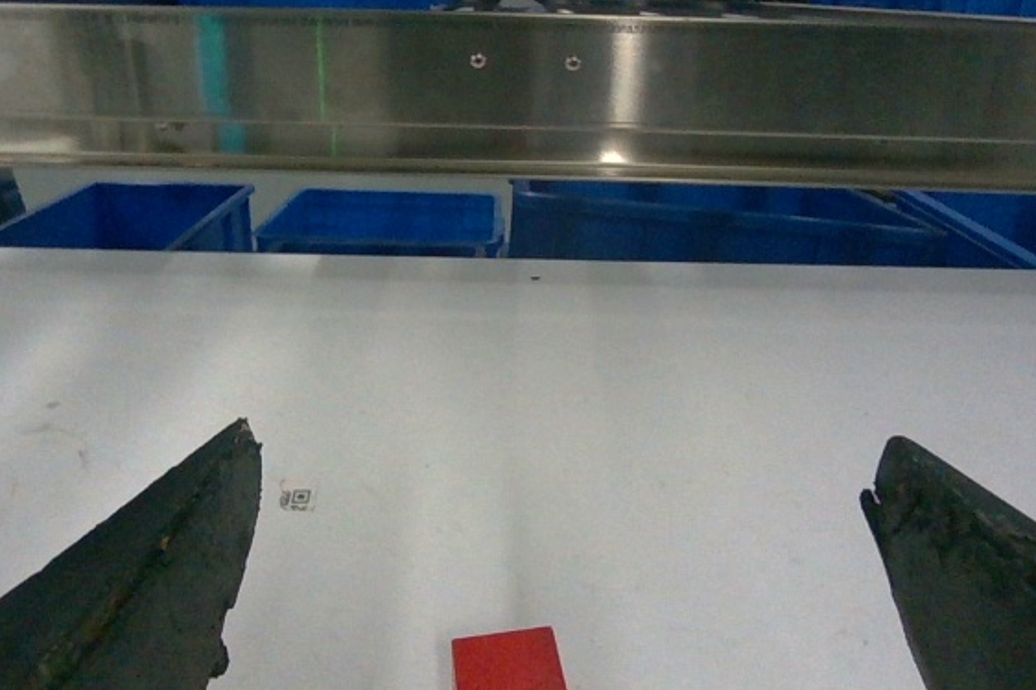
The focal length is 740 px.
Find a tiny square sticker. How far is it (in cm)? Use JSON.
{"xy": [295, 500], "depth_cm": 34.3}
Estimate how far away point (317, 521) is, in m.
0.333
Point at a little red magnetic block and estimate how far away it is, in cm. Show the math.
Pixel: (509, 670)
Opposite edges: (454, 669), (561, 669)
Size in pixels = 561 - 454 = 107 px
True size ≈ 3.5 cm
Distance from the camera = focal length * true size / size in pixels = 740 * 3.5 / 107 = 24.2 cm
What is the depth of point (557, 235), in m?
0.788
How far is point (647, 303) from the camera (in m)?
0.496
